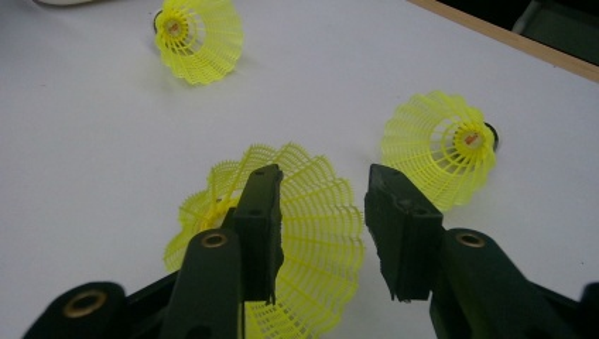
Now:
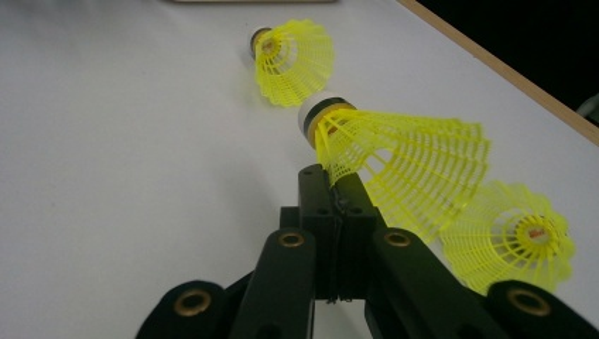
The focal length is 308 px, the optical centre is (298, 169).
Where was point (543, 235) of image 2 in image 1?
[476, 138]
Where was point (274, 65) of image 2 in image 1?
[186, 46]
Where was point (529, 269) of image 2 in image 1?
[469, 172]
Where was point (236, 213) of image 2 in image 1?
[172, 198]
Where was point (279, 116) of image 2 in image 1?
[200, 94]
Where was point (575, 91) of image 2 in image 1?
[506, 13]
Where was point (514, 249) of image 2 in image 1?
[455, 159]
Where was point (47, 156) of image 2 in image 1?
out of view
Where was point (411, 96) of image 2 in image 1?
[335, 44]
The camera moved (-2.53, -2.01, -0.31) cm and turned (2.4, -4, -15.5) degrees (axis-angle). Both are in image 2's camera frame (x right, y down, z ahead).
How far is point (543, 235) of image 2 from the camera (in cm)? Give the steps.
In image 1: (476, 138)
Lens distortion: small
Without the rotation = (476, 138) rotated by (-2.4, 4, 15.5) degrees = (506, 204)
Shift in x = 506 − 543 = -37 px
Pixels from centre = 506 − 298 = 208 px
Depth = (focal length × move right − pixels from centre × move ahead) / shift = (308 × (-2.53) − 208 × (-0.31)) / (-37) = (-779.24 − (-64.48)) / (-37) = -714.76 / (-37) = 19.3 cm
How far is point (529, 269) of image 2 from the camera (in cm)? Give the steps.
In image 1: (469, 172)
Lens distortion: small
Without the rotation = (469, 172) rotated by (-2.4, 4, 15.5) degrees = (490, 236)
Shift in x = 490 − 529 = -39 px
Pixels from centre = 490 − 298 = 192 px
Depth = (focal length × move right − pixels from centre × move ahead) / shift = (308 × (-2.53) − 192 × (-0.31)) / (-39) = (-779.24 − (-59.52)) / (-39) = -719.72 / (-39) = 18.5 cm
